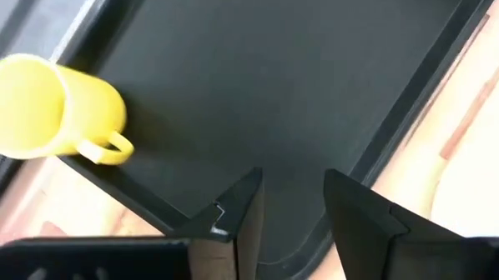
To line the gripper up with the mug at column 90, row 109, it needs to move 18.0 centimetres left.
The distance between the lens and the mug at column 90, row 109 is 25.4 centimetres.
